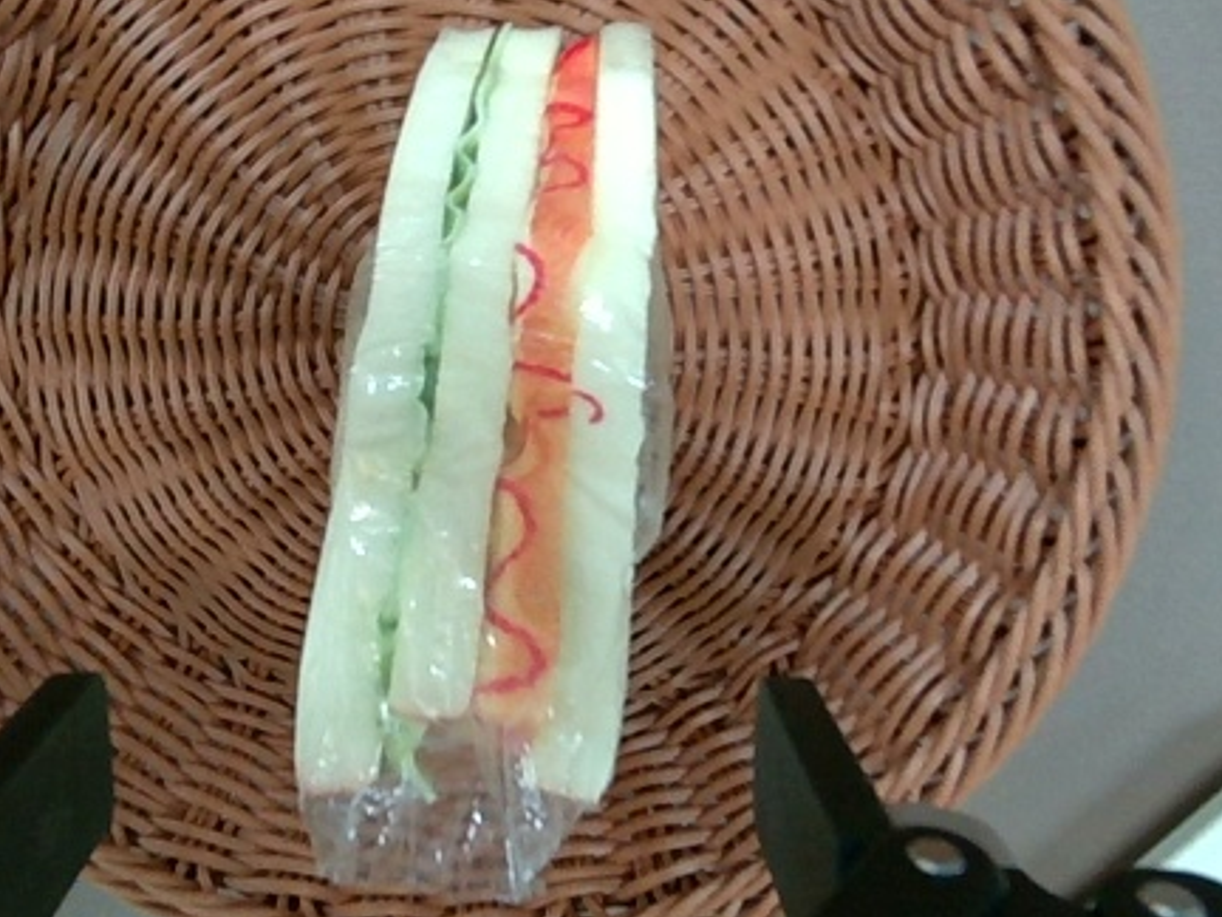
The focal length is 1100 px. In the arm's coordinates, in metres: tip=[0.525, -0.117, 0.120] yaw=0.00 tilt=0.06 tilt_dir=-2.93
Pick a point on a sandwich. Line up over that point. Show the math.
Sandwich: at (487, 468)
Where the gripper would land: (441, 694)
Error right in the image ≈ 0.006 m
Error up in the image ≈ 0.030 m
Image right, in the arm's axes = (cos(yaw), sin(yaw)) = (cos(0.00), sin(0.00)) = (1.000, 0.000)
Image up, in the arm's axes = (-sin(yaw), cos(yaw)) = (0.000, 1.000)
Move = error right * image right + error up * image up = 0.006 * (1.000, 0.000) + 0.030 * (0.000, 1.000) = (0.006, 0.030) m
New position = tip + move = (0.525, -0.117) + (0.006, 0.030) = (0.531, -0.087) m
Distance to move = sqrt(0.006^2 + 0.030^2) = 0.031 m
Lined up before the move (within 0.02 m)? 0.031 >= 0.02, so no
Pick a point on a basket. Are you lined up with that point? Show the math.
Basket: at (7, 298)
Where the gripper would land: (441, 694)
Error right in the image ≈ -0.121 m
Error up in the image ≈ 0.044 m
Image right, in the arm's axes = (cos(yaw), sin(yaw)) = (cos(0.00), sin(0.00)) = (1.000, 0.000)
Image up, in the arm's axes = (-sin(yaw), cos(yaw)) = (0.000, 1.000)
Move = error right * image right + error up * image up = -0.121 * (1.000, 0.000) + 0.044 * (0.000, 1.000) = (-0.121, 0.044) m
New position = tip + move = (0.525, -0.117) + (-0.121, 0.044) = (0.404, -0.073) m
Distance to move = sqrt((-0.121)^2 + 0.044^2) = 0.129 m
Lined up (within 0.02 m)? 0.129 >= 0.02, so no
